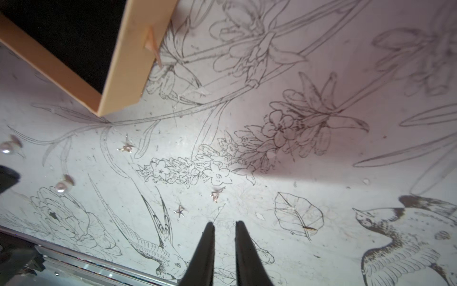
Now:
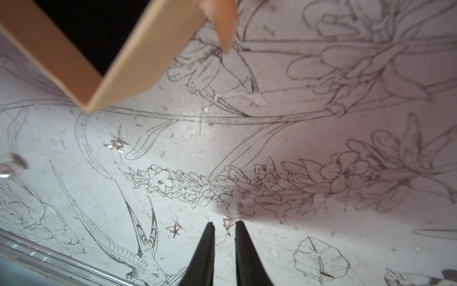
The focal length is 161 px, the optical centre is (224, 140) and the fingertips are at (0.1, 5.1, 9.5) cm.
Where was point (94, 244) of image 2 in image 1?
[127, 244]
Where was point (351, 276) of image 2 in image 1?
[329, 224]
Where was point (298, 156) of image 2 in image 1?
[243, 124]
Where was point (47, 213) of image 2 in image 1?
[90, 221]
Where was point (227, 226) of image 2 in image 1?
[215, 197]
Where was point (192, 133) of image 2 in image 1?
[171, 126]
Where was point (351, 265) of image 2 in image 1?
[323, 212]
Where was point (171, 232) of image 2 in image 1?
[177, 213]
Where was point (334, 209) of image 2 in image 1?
[285, 161]
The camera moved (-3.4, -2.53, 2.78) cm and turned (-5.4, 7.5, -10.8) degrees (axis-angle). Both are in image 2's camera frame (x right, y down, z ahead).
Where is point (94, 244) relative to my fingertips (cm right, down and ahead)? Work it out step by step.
In image 1: (127, 244)
Lens distortion: small
Without the rotation = (127, 244) rotated by (5.4, -7.5, 10.8) degrees = (84, 210)
Shift in y = 210 − 244 = -34 px
Pixels from centre = 210 − 140 = 70 px
Depth = (focal length × move down − pixels from centre × move ahead) ÷ shift = (161 × (-2.53) − 70 × 2.78) ÷ (-34) = (-407.33 − 194.6) ÷ (-34) = -601.93 ÷ (-34) = 17.7 cm
Right of the camera ≈ -14.4 cm
Down from the camera ≈ 10.8 cm
From the fingertips = (right, down, depth) − fingertips = (-14.4, 10.8, 17.7) − (0.1, 5.1, 9.5) = (-14.5, 5.7, 8.2) cm
Between the fingers? no
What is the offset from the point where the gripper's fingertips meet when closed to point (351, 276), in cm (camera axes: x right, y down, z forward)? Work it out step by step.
In image 1: (329, 224)
Lens distortion: small
Without the rotation = (329, 224) rotated by (5.4, -7.5, 10.8) degrees = (284, 215)
Shift in x = 284 − 351 = -67 px
Pixels from centre = 284 − 224 = 60 px
Depth = (focal length × move right − pixels from centre × move ahead) ÷ shift = (161 × (-3.4) − 60 × 2.78) ÷ (-67) = (-547.4 − 166.8) ÷ (-67) = -714.2 ÷ (-67) = 10.7 cm
Right of the camera ≈ 8.5 cm
Down from the camera ≈ 8.5 cm
From the fingertips = (right, down, depth) − fingertips = (8.5, 8.5, 10.7) − (0.1, 5.1, 9.5) = (8.4, 3.4, 1.2) cm
Between the fingers? no
